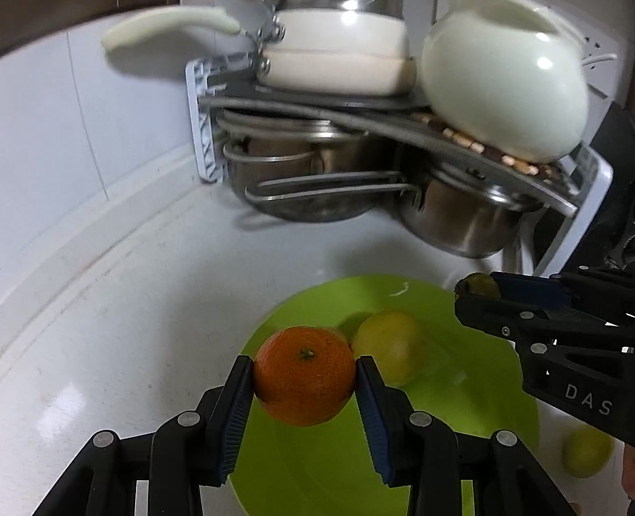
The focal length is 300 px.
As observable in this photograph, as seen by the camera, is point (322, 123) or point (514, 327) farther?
point (322, 123)

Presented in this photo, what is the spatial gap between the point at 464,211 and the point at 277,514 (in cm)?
28.2

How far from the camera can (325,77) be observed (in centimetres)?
22.5

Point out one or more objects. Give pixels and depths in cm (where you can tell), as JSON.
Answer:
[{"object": "yellow-green fruit", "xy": [586, 453]}, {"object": "green plate", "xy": [491, 395], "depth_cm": 17.2}, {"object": "white countertop", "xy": [114, 308], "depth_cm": 21.7}]

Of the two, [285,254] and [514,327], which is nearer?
[514,327]

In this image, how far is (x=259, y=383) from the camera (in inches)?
3.85

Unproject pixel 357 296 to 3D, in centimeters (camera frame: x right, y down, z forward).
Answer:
(3.1, 3.0, 22.5)

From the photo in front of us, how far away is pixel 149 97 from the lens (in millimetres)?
252

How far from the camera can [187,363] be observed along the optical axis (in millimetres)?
189

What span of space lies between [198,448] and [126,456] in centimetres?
2.2

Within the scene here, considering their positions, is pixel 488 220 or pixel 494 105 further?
pixel 488 220

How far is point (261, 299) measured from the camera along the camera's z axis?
0.781 feet

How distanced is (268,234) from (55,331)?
0.781 ft

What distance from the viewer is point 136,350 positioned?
191mm

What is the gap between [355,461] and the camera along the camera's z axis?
0.145 metres

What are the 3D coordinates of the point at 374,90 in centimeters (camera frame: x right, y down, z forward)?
(5.2, -15.1, 23.3)

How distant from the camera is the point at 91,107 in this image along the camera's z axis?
7.79 inches

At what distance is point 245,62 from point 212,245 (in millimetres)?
234
